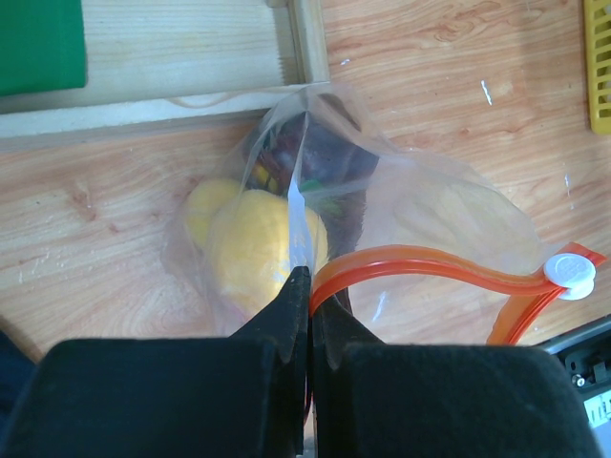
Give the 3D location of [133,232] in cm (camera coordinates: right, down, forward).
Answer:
(-15.5, 0.0, 32.3)

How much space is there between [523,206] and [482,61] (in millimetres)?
163

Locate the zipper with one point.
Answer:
[430,261]

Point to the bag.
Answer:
(430, 210)

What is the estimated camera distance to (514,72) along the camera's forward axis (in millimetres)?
392

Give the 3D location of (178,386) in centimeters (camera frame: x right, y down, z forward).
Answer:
(-1.1, 1.3, 3.2)

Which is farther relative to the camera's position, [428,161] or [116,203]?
[428,161]

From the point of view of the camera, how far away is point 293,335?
0.083m

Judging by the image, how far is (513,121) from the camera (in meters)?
0.398

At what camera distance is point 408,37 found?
36.1 cm

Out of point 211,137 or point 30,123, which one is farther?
point 211,137

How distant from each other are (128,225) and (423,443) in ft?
1.109

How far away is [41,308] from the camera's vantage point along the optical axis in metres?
0.313

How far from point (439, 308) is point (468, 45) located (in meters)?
0.275

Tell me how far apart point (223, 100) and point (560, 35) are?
0.376 metres

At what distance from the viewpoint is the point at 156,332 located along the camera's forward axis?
0.337m

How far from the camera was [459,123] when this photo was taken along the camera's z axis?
38.4cm

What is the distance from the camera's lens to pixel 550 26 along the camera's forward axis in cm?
39.6

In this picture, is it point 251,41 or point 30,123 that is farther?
point 251,41
